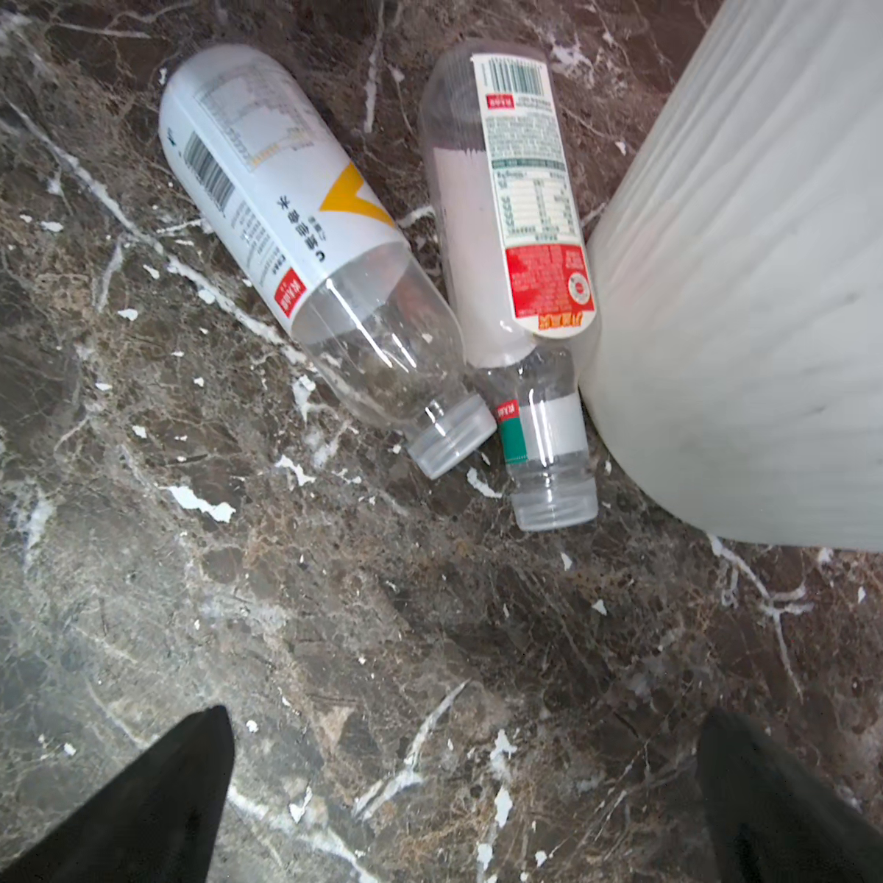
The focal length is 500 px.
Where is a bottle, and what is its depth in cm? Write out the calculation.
Location: (322, 252)
Endpoints: (265, 301), (389, 214)
Apparent span = √((389 − 265)² + (301 − 214)²) = 151 px
Physical span ≈ 6.1 cm
Distance = focal length × physical span ÷ apparent span = 500 × 6.1 ÷ 151 = 20.2 cm
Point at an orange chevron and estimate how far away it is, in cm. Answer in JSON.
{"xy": [342, 200], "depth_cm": 19.8}
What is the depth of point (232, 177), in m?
0.193
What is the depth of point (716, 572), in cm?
27.4
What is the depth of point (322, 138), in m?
0.205
